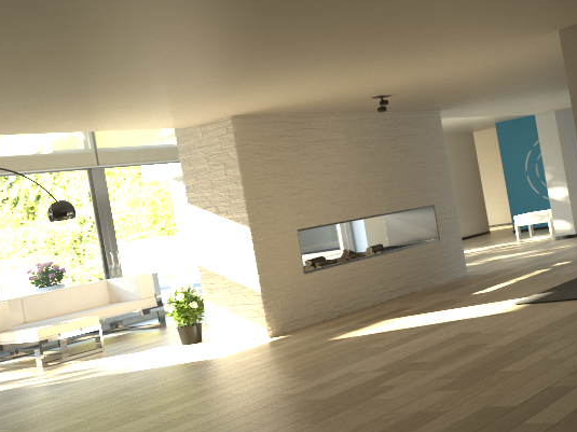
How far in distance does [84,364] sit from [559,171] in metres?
8.59

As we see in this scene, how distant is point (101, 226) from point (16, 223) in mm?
1256

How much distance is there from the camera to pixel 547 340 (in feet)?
18.8

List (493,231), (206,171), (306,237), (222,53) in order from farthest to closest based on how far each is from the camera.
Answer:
(493,231), (306,237), (206,171), (222,53)

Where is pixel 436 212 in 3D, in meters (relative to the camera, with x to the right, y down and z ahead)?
(1.67, -0.04, 10.81)

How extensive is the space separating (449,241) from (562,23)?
4.90 meters

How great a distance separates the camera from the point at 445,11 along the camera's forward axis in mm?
5211

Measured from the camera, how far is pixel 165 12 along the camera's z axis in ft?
13.6

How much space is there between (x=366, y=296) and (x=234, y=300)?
1.62 metres

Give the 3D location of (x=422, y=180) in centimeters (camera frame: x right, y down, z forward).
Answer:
(149, -40, 1067)

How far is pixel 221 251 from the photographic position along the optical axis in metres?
8.48

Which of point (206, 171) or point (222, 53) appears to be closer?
point (222, 53)

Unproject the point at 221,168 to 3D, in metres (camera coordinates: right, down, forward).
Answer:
(-0.59, -0.42, 8.39)

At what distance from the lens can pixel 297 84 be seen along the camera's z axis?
704 cm

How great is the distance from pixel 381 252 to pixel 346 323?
204 centimetres

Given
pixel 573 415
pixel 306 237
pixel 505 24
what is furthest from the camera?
pixel 306 237

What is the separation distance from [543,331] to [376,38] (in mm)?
2154

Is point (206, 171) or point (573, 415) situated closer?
point (573, 415)

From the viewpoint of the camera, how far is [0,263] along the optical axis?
36.2 feet

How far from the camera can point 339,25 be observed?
5092 millimetres

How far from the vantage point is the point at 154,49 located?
489 centimetres

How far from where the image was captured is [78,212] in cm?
1202

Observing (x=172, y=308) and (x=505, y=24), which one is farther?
(x=172, y=308)
